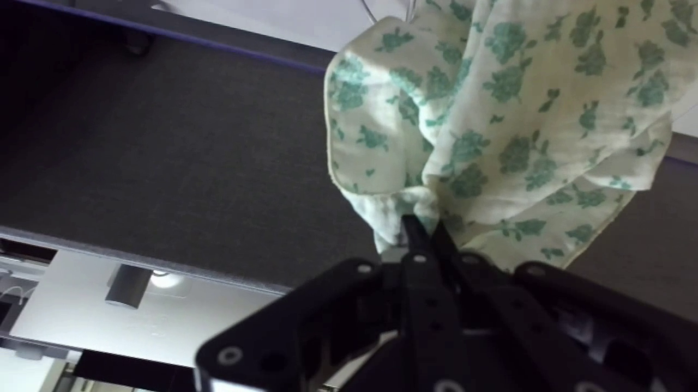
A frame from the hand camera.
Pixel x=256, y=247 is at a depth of 539mm.
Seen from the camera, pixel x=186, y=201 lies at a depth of 555mm.
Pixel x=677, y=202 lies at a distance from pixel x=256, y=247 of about 678mm.
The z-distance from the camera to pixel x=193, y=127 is 611mm.
